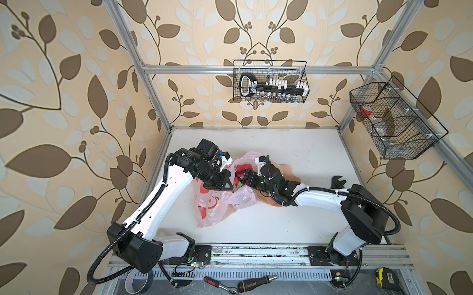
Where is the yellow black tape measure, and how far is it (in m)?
(386, 277), 0.681 m
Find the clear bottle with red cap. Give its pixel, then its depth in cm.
(367, 111), 82.0 cm
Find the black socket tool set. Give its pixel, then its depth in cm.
(271, 90), 85.9 cm
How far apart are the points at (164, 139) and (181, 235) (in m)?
0.748
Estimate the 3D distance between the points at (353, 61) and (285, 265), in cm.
100.9
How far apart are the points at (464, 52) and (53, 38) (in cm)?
124.7
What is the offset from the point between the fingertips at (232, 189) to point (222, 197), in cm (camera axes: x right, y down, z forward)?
-3.6, 2.2, -2.6
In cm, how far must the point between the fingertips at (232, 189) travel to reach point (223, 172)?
10.6
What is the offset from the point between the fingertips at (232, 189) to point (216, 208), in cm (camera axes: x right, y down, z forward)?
-7.1, 8.9, 4.4
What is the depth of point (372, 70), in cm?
92.5
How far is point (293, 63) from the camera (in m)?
0.917
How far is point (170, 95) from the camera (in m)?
1.073
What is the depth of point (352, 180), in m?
0.979
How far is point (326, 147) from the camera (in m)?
1.127
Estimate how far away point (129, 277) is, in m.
0.677
